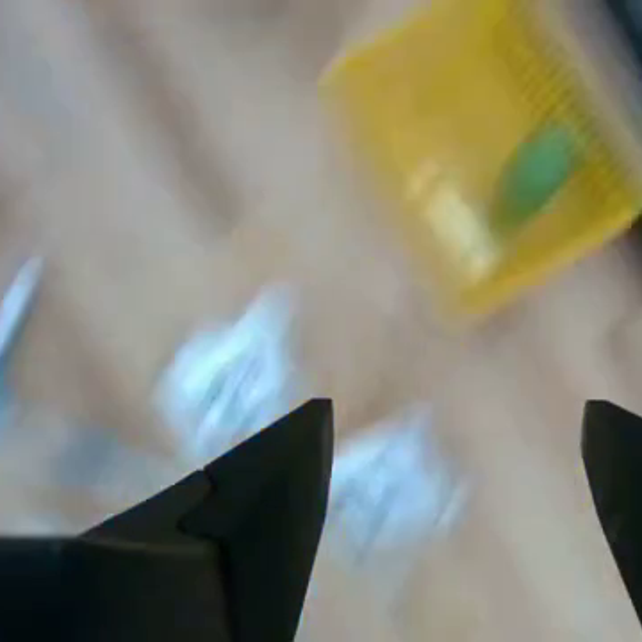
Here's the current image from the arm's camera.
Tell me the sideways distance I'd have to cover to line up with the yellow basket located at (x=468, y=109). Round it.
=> right 3 centimeters
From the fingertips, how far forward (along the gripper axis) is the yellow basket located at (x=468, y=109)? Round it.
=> 28 centimeters
